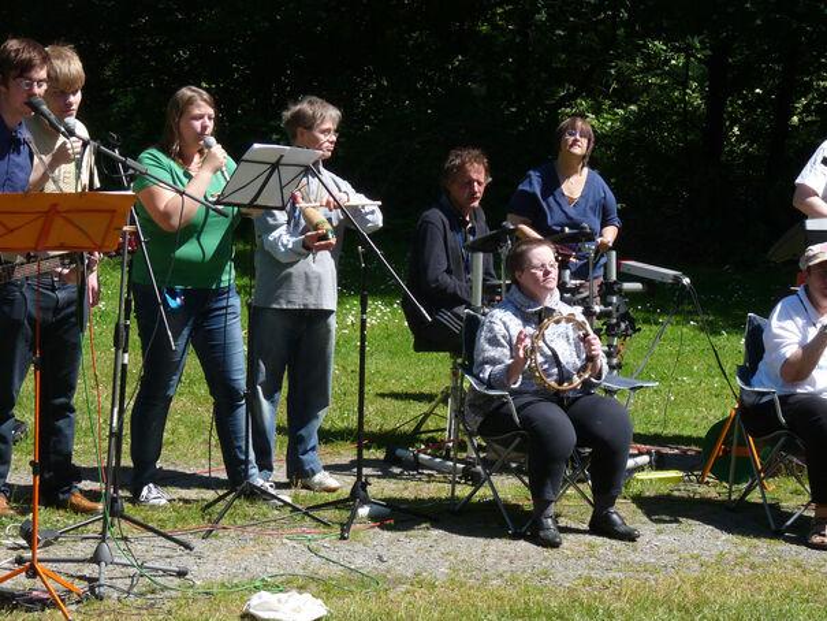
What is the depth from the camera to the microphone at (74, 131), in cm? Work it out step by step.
Opposite edges: (72, 116), (85, 143)
True size across the line of sight ~ 11.6 cm
Size in the image = sqrt((85 - 72)**2 + (143 - 116)**2) = 30 px
Focal length ~ 2200 px
Distance from the camera = focal length * true size / size in the image = 2200 * 11.6 / 30 = 850.7 cm
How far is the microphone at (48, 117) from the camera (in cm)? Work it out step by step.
Opposite edges: (30, 98), (69, 137)
True size across the line of sight ~ 19.5 cm
Size in the image = sqrt((69 - 30)**2 + (137 - 98)**2) = 55 px
Distance from the camera = focal length * true size / size in the image = 2200 * 19.5 / 55 = 780.0 cm
